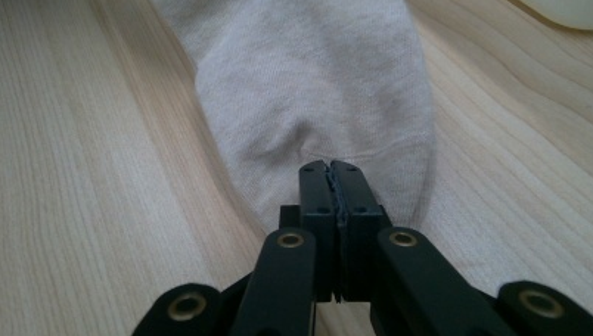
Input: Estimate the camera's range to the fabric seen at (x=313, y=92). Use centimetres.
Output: Close to 10.7 centimetres.
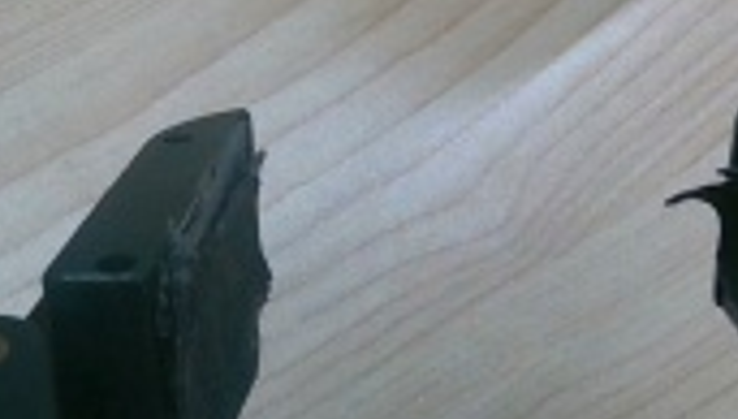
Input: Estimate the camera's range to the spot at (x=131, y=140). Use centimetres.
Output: Close to 17.5 centimetres.
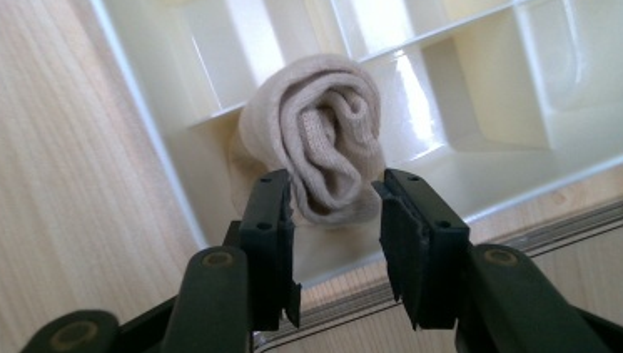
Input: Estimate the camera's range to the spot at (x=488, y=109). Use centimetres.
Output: Close to 17.6 centimetres.
